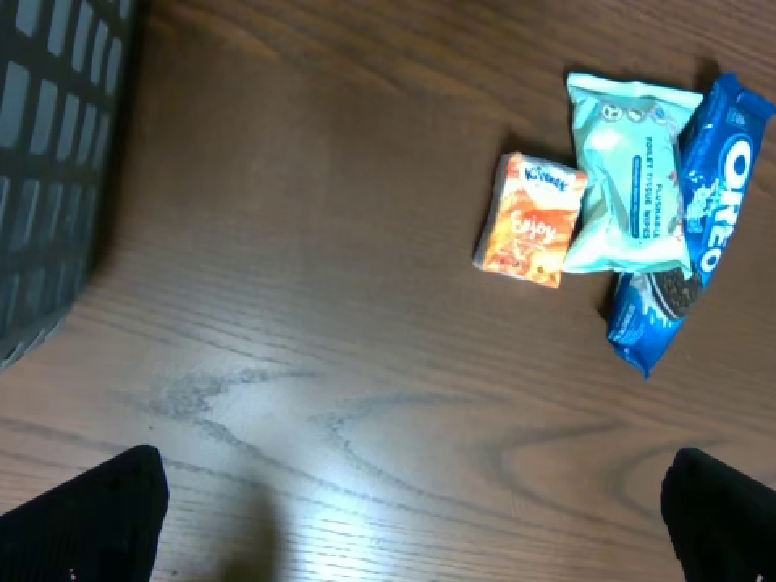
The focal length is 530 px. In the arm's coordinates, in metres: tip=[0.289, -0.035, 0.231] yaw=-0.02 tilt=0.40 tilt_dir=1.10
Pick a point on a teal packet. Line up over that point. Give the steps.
Teal packet: pixel (631, 115)
Going straight down, the gripper lands at: (341, 307)
Offset right in the image ≈ 0.169 m
Offset up in the image ≈ 0.117 m
Image right, in the arm's axes = (cos(yaw), sin(yaw)) = (cos(-0.02), sin(-0.02)) = (1.000, -0.020)
Image up, in the arm's axes = (-sin(yaw), cos(yaw)) = (0.020, 1.000)
Move = offset right * image right + offset up * image up = 0.169 * (1.000, -0.020) + 0.117 * (0.020, 1.000) = (0.171, 0.114) m
Target = tip + move = (0.289, -0.035) + (0.171, 0.114) = (0.460, 0.079) m
Distance to move = sqrt(0.171^2 + 0.114^2) = 0.206 m
Lined up before the move (within 0.02 m)? 0.206 >= 0.02, so no
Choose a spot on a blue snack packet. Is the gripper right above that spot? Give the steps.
Blue snack packet: pixel (657, 296)
Going straight down, the gripper lands at: (341, 307)
Offset right in the image ≈ 0.197 m
Offset up in the image ≈ 0.009 m
Image right, in the arm's axes = (cos(yaw), sin(yaw)) = (cos(-0.02), sin(-0.02)) = (1.000, -0.020)
Image up, in the arm's axes = (-sin(yaw), cos(yaw)) = (0.020, 1.000)
Move = offset right * image right + offset up * image up = 0.197 * (1.000, -0.020) + 0.009 * (0.020, 1.000) = (0.197, 0.005) m
Target = tip + move = (0.289, -0.035) + (0.197, 0.005) = (0.486, -0.030) m
Distance to move = sqrt(0.197^2 + 0.005^2) = 0.197 m
Lined up (within 0.02 m)? 0.197 >= 0.02, so no
